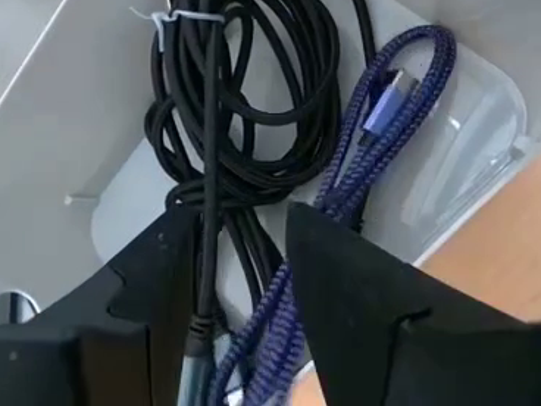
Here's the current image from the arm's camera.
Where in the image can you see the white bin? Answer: (22,143)
